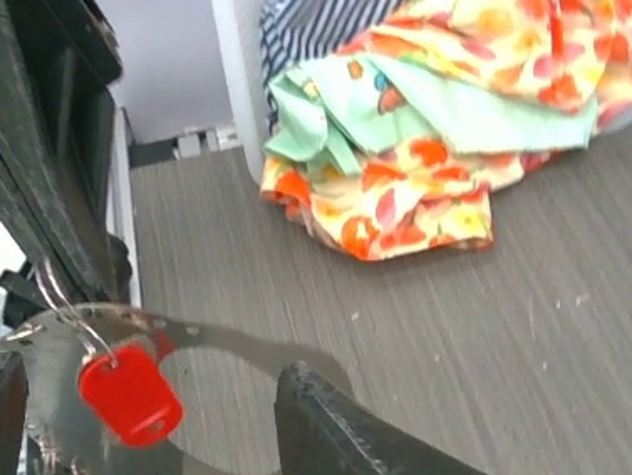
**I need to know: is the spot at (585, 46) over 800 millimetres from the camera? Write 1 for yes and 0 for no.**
0

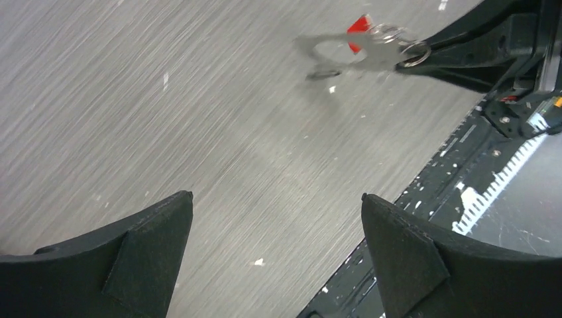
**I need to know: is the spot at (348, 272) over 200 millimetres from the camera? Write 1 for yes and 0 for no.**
1

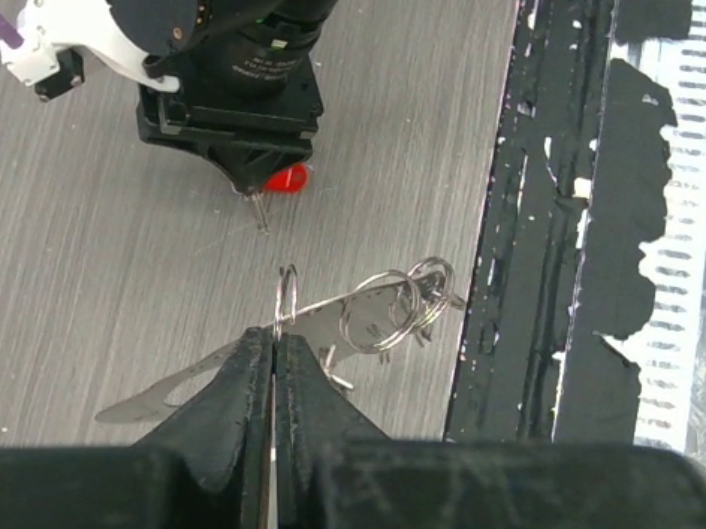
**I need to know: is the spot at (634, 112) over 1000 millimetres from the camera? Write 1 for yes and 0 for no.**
0

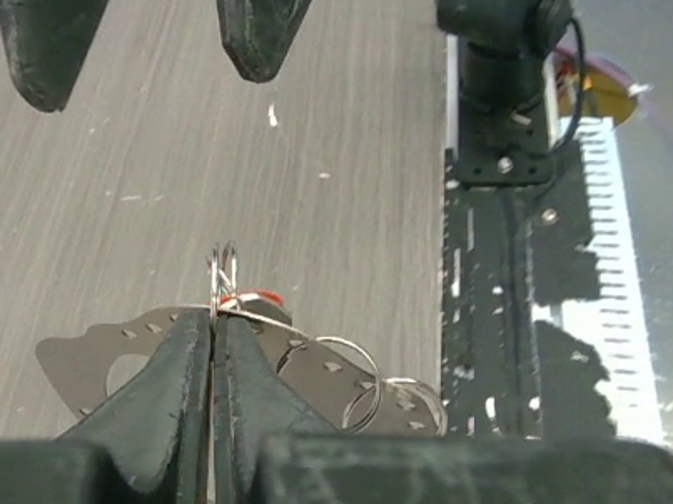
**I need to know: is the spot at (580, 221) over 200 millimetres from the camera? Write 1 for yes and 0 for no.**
1

